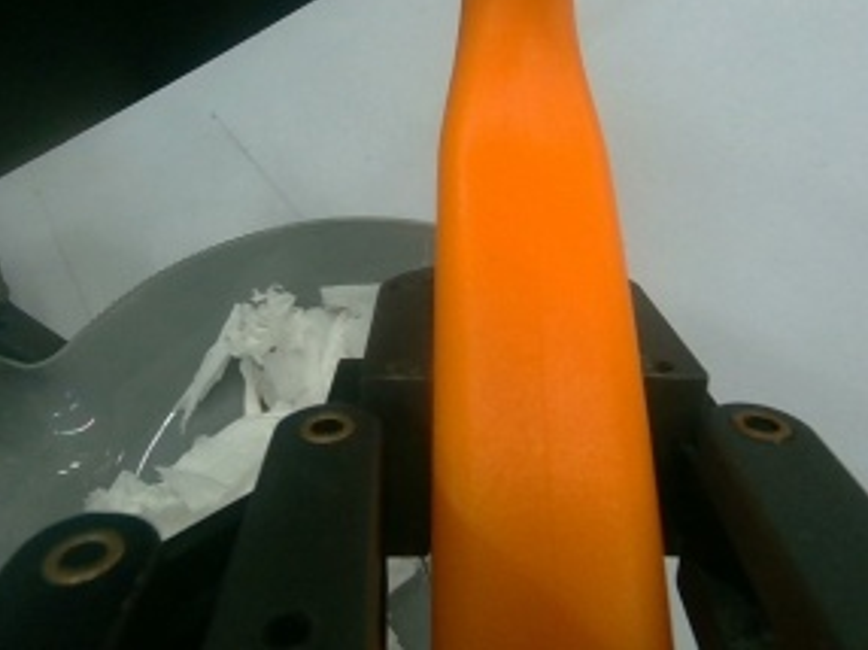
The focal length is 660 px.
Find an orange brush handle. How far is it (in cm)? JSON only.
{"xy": [547, 520], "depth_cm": 6.7}
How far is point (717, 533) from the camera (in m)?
0.069
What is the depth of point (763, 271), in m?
0.206
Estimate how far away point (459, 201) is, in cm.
8.4
